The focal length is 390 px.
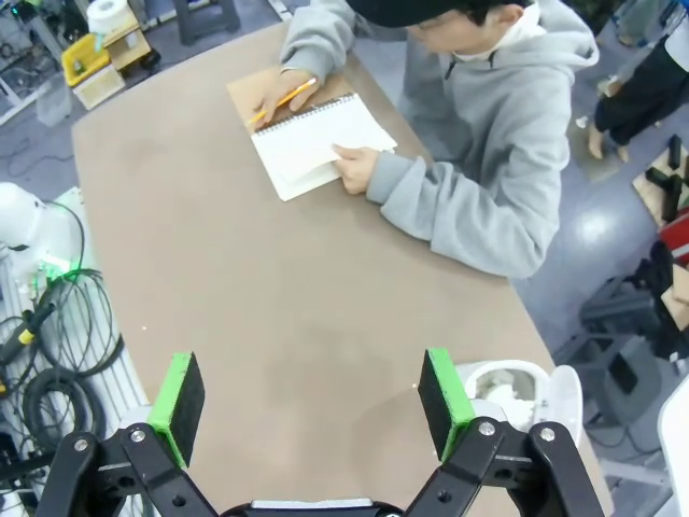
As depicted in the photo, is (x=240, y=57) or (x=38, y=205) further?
(x=240, y=57)

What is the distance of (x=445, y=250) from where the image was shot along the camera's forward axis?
572 millimetres

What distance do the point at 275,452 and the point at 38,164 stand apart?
2.036 meters

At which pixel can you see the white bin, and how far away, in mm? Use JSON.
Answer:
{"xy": [562, 401], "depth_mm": 374}

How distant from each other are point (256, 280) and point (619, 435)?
1.787m

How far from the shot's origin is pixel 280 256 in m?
0.597

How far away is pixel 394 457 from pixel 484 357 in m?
0.205

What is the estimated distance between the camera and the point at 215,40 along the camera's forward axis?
178.4 centimetres

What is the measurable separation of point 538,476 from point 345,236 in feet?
1.769

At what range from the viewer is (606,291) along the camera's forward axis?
58.32 inches

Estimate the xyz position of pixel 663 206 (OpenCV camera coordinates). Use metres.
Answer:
(1.824, -0.353, 1.689)

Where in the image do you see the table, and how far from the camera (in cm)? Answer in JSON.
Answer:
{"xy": [269, 291], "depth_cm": 58.3}

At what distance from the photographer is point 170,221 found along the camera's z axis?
1.988 ft

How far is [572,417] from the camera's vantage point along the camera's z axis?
0.331 m

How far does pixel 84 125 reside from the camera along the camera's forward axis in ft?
2.138

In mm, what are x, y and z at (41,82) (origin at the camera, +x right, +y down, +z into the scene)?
(-1902, -1161, 1708)

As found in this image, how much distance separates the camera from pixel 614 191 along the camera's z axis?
171.0cm

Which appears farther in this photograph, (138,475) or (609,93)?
(609,93)
